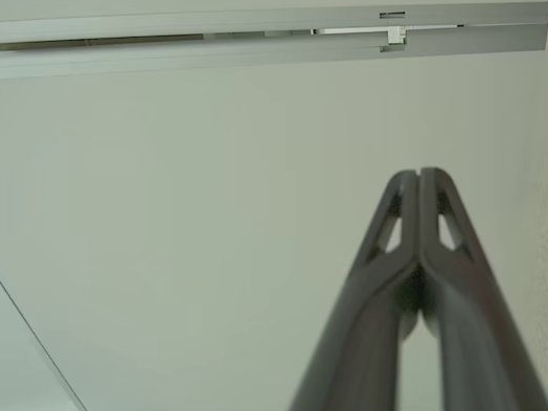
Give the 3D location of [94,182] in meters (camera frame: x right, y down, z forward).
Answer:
(-0.275, -0.040, 0.909)

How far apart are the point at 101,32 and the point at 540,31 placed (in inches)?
23.40

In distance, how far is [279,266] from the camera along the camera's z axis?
0.994m

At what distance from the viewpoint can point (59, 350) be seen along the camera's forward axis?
122.5cm

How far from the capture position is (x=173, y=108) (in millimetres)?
798

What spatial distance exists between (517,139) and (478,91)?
0.367 ft

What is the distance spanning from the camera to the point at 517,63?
67.5 centimetres

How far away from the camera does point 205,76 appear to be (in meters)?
0.759

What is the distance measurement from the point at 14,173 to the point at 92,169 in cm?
12.3

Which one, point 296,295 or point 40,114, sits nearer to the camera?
point 40,114

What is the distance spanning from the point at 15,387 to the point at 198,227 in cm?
67.6

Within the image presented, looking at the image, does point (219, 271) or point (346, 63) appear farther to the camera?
point (219, 271)

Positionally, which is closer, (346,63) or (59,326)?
(346,63)

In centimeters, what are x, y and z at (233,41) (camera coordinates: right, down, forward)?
(-5.5, -22.5, 72.0)

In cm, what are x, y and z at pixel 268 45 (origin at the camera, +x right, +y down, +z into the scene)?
(-0.9, -22.0, 71.7)

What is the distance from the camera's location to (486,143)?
2.517 ft

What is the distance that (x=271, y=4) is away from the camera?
69.2cm

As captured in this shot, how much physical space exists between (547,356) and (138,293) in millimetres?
824

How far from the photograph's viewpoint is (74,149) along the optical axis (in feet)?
2.854

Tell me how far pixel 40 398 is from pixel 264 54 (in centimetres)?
102.3

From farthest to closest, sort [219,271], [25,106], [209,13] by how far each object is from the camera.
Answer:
[219,271] > [25,106] > [209,13]

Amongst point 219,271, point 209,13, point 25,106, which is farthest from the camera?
point 219,271

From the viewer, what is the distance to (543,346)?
407 mm
